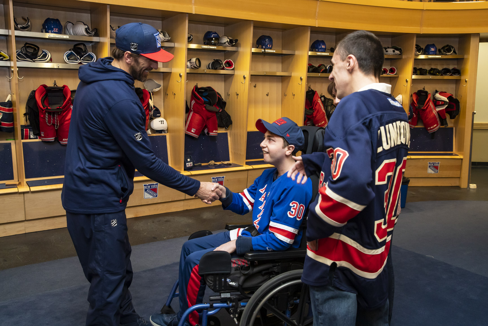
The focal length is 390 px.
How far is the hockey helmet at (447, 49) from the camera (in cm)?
608.2
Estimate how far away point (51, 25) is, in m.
4.074
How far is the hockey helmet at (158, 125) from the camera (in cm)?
486.7
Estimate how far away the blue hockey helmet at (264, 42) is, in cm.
538.3
